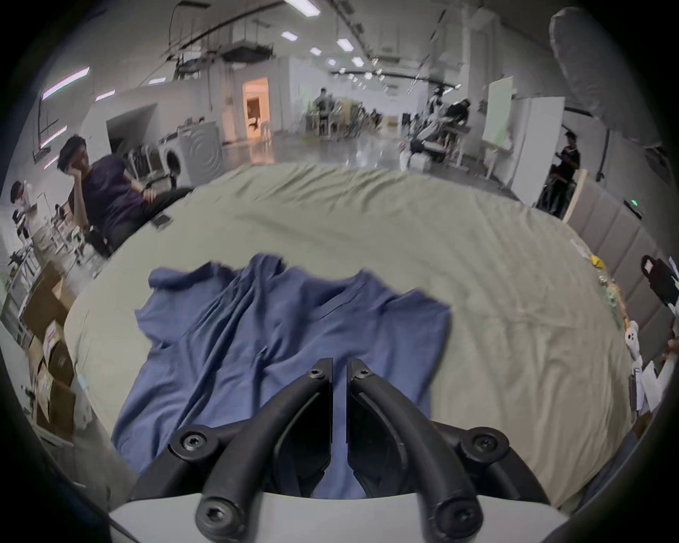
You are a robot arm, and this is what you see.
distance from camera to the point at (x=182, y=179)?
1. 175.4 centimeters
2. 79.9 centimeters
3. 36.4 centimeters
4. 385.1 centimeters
1. 175.4 centimeters
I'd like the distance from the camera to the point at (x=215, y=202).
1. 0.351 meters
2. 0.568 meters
2. 0.568 meters
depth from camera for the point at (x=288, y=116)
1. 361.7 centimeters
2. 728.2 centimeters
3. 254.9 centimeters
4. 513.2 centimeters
4. 513.2 centimeters
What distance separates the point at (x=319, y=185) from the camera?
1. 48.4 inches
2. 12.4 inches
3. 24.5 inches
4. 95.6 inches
3. 24.5 inches
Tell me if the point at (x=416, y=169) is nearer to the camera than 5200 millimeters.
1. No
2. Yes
2. Yes
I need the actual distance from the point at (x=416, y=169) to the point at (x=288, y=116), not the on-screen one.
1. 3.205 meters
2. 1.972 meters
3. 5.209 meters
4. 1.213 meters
3. 5.209 meters
